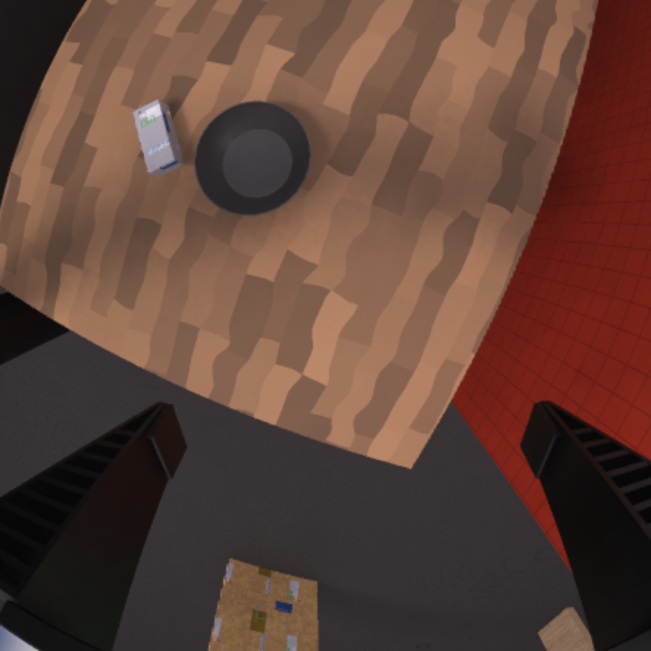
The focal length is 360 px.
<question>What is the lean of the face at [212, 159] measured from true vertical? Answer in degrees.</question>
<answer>37°</answer>
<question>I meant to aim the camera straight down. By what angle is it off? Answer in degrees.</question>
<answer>15°</answer>
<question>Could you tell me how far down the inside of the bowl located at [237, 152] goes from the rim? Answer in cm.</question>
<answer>2.6 centimetres</answer>
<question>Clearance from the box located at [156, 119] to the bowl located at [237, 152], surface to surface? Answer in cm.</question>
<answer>2.0 centimetres</answer>
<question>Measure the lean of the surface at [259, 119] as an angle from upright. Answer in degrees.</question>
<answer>38°</answer>
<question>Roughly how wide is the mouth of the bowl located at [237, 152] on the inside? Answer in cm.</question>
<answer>9.0 centimetres</answer>
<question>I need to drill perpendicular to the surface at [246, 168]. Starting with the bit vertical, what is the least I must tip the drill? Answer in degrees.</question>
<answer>0°</answer>
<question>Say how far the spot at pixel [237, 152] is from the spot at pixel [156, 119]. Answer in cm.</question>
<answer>7.7 centimetres</answer>
